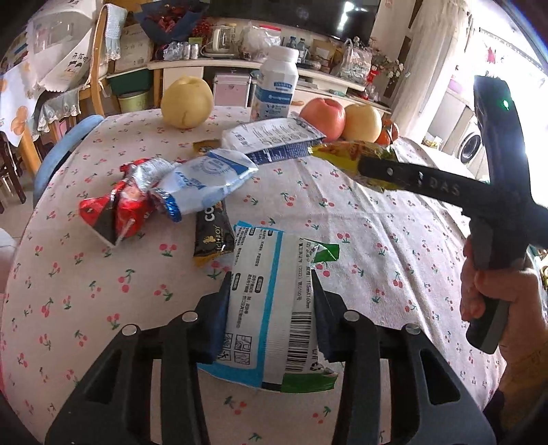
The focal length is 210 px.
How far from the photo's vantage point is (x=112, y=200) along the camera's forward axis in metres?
0.122

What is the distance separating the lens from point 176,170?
16.0 centimetres

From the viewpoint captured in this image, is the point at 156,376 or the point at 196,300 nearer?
the point at 156,376

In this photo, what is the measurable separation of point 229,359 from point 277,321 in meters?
0.028

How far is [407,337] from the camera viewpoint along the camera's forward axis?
0.057 m

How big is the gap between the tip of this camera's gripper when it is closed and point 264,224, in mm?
61

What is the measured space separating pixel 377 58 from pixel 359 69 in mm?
371

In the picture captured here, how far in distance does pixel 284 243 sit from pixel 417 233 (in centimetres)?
20.3

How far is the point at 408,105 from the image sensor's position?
1240 millimetres

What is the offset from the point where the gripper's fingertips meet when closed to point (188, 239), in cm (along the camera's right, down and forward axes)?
(-6.4, -2.2, 2.4)

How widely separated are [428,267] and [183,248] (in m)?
0.247

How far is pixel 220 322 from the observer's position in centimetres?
7.9

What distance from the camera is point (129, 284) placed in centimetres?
12.0

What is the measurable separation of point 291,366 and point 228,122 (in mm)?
329

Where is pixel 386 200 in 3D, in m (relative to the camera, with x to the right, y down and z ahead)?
(0.151, -0.030, 0.244)

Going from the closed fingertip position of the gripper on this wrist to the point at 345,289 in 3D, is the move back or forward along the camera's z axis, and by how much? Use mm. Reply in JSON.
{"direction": "forward", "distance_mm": 21}

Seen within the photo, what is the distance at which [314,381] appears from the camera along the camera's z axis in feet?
0.241

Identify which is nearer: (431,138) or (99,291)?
(99,291)

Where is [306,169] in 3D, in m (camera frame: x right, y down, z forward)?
(0.044, -0.066, 0.249)

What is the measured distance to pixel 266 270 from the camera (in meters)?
0.103

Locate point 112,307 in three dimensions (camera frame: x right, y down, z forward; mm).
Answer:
(-109, 58, 105)

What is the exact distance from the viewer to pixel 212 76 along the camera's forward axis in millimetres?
1005

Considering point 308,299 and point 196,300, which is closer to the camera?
point 308,299

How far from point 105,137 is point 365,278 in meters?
0.394

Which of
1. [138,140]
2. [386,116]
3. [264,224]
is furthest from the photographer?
[386,116]

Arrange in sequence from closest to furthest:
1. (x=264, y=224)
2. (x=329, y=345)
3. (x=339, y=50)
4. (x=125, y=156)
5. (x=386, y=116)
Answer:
(x=329, y=345)
(x=264, y=224)
(x=125, y=156)
(x=339, y=50)
(x=386, y=116)

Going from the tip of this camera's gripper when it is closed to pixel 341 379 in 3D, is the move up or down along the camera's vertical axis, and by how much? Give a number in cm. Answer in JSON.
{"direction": "down", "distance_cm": 6.7}
